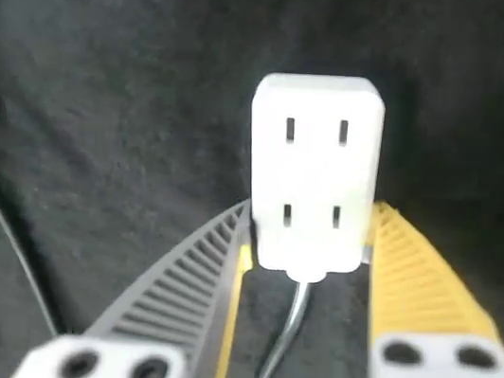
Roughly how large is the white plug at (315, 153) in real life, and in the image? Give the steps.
Actual size ≈ 6.5 cm
Endpoints: (309, 281), (320, 76)
Size in pixels = √((320 − 309)² + (281 − 76)²) = 205 px
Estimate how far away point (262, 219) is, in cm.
12.9
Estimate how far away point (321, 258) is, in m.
0.133
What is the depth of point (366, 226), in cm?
12.8
